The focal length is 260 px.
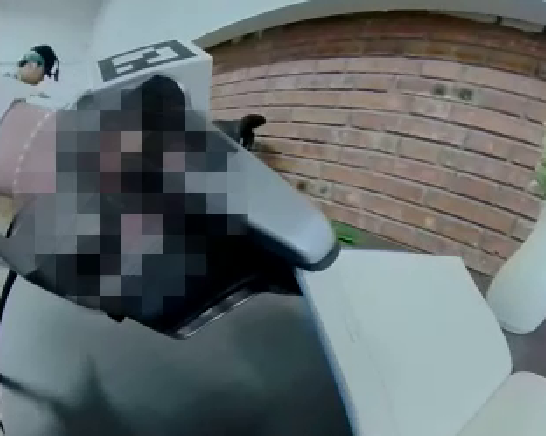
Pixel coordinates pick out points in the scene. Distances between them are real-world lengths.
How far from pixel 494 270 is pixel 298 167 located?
71.5cm

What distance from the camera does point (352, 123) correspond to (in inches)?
32.51

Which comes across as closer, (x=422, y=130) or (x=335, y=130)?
(x=422, y=130)

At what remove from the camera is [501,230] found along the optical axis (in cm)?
50.4

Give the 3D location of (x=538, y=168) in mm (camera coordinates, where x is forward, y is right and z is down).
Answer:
(256, 337, -101)

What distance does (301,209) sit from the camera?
0.118 meters

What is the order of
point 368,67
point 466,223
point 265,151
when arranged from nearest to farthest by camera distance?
point 466,223, point 368,67, point 265,151

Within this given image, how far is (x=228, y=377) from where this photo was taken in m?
0.194

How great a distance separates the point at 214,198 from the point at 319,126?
2.849 feet

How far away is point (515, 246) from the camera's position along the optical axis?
47.4 cm

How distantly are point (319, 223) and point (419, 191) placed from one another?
2.193ft

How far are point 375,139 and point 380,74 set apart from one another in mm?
201

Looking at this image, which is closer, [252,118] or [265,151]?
[252,118]

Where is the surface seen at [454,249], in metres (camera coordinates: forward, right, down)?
(0.590, 0.465, 0.056)

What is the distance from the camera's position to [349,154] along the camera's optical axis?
0.833m

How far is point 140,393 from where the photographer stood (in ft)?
0.576

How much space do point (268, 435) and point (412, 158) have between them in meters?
0.738

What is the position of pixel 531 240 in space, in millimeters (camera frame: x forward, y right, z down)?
(265, 355, 2)

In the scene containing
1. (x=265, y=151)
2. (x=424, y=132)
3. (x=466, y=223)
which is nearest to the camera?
(x=466, y=223)

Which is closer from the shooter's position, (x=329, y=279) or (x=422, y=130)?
(x=329, y=279)

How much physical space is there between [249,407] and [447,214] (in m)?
0.668

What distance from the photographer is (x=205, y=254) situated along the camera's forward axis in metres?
0.134

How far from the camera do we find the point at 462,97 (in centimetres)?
59.1
